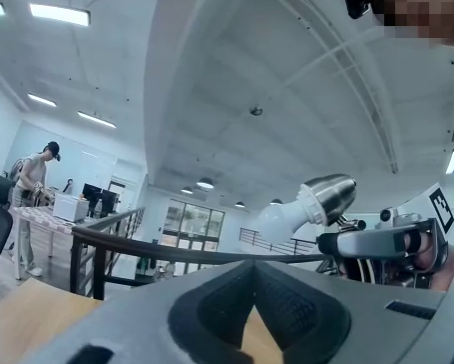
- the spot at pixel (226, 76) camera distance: 2.52 m
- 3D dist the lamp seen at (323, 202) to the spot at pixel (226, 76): 3.10 m
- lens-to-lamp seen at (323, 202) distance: 0.15 m
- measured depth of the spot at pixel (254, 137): 4.15 m
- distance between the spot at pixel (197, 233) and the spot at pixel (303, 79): 7.56 m
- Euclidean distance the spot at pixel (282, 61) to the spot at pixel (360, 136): 2.59 m
